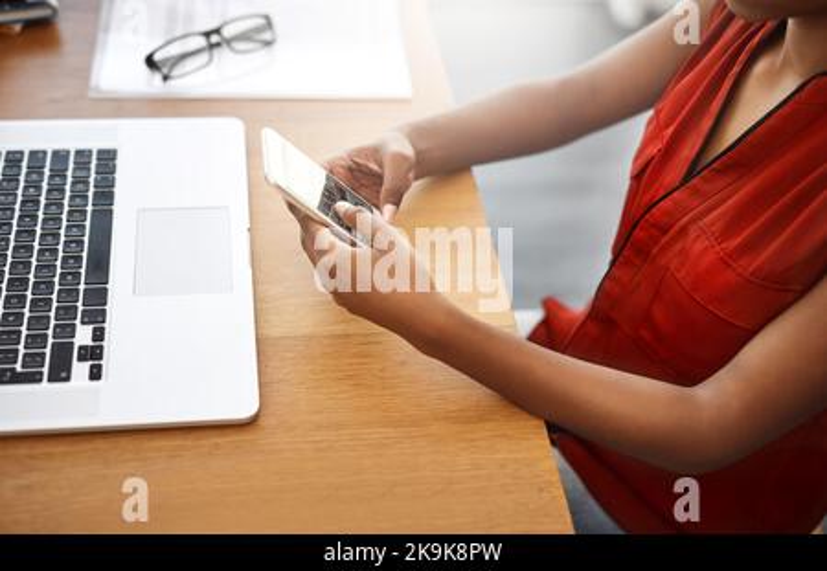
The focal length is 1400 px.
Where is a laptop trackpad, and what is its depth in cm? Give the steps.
Position in the image: (182, 252)
Edge pixels: (136, 259), (230, 245)
Size in the image = √((230 - 136)² + (259 - 245)²) = 95 px
Actual size ≈ 7.8 cm
Depth = focal length · actual size / size in the image = 1400 · 7.8 / 95 = 114.9 cm
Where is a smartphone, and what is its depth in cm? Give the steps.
Position in the image: (309, 186)
Edge pixels: (261, 138), (366, 241)
Size in the image = √((366 - 261)² + (241 - 138)²) = 147 px
Actual size ≈ 11.6 cm
Depth = focal length · actual size / size in the image = 1400 · 11.6 / 147 = 110.5 cm
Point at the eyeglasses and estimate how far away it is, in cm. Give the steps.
Position in the image: (208, 41)
Edge pixels: (147, 67), (272, 26)
Size in the image = √((272 - 147)² + (67 - 26)²) = 132 px
Actual size ≈ 12.6 cm
Depth = focal length · actual size / size in the image = 1400 · 12.6 / 132 = 133.6 cm
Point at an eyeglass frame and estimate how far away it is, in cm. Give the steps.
Position in the image: (208, 44)
Edge pixels: (147, 65), (274, 24)
Size in the image = √((274 - 147)² + (65 - 24)²) = 133 px
Actual size ≈ 12.8 cm
Depth = focal length · actual size / size in the image = 1400 · 12.8 / 133 = 134.7 cm
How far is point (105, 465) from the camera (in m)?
1.018
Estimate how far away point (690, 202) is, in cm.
119.9
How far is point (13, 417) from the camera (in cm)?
102.3
